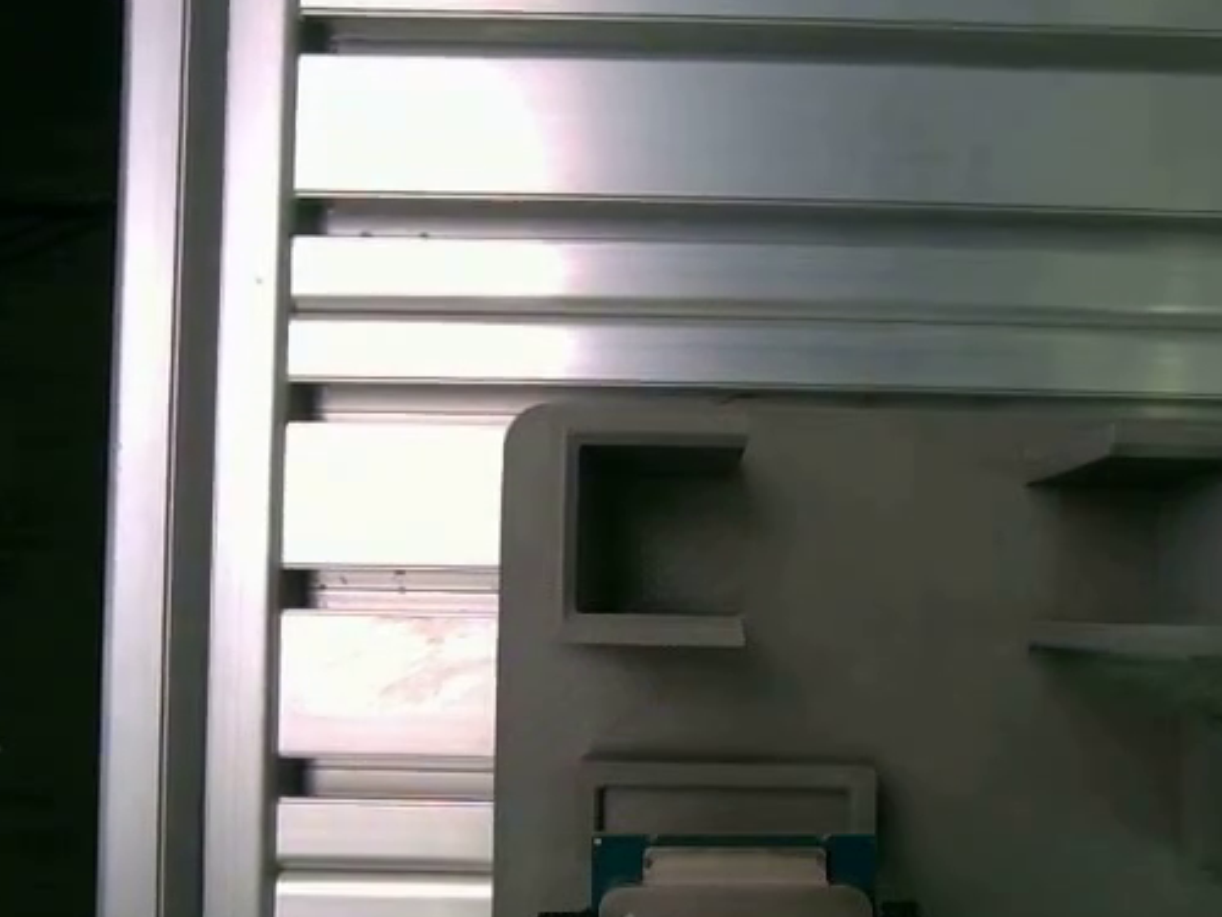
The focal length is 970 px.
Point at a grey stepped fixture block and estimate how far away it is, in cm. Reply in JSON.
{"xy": [1171, 524], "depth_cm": 19.2}
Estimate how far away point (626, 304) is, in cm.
20.9
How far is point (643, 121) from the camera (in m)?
0.209
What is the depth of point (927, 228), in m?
0.209
